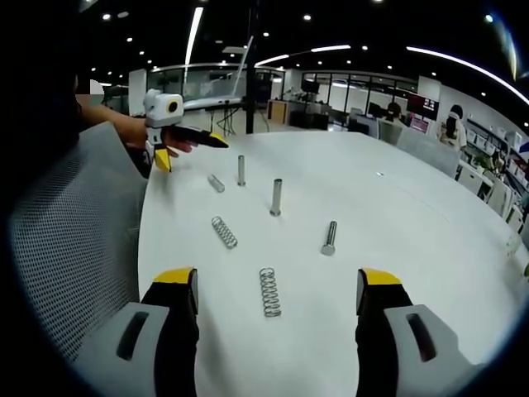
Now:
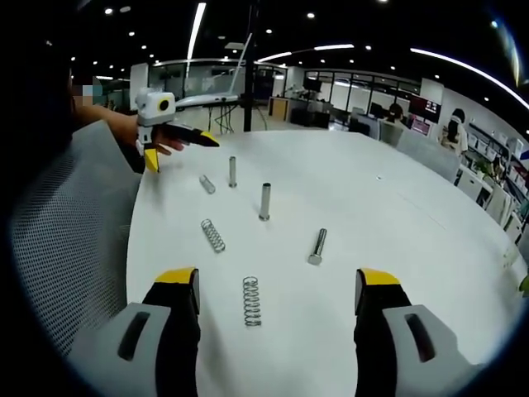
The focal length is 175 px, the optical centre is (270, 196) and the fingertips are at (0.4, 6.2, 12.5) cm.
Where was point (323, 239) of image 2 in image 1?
[334, 231]
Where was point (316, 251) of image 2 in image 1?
[329, 241]
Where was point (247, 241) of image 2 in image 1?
[259, 235]
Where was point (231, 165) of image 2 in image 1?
[240, 163]
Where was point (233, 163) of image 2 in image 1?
[242, 162]
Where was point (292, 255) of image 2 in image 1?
[304, 247]
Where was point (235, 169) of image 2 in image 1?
[243, 168]
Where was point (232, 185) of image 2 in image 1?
[241, 184]
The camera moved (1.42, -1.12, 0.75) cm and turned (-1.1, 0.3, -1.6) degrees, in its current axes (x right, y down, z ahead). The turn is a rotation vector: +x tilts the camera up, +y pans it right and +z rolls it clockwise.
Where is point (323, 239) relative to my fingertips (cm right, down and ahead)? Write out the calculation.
Same point in image 1: (334, 231)
Lens distortion: small
With the camera's turn undone = (334, 231) rotated by (1.1, -0.3, 1.6) degrees = (332, 229)
Parallax in y = 229 − 239 = -10 px
Pixels from centre = 229 − 196 = 33 px
Depth = (focal length × move down − pixels from centre × move ahead) ÷ parallax = (175 × (-1.12) − 33 × 0.75) ÷ (-10) = (-196 − 24.75) ÷ (-10) = -220.75 ÷ (-10) = 22.1 cm
Right of the camera ≈ 7.0 cm
Down from the camera ≈ 5.8 cm
From the fingertips = (right, down, depth) − fingertips = (7.0, 5.8, 22.1) − (0.4, 6.2, 12.5) = (6.6, -0.4, 9.6) cm
Between the fingers? no
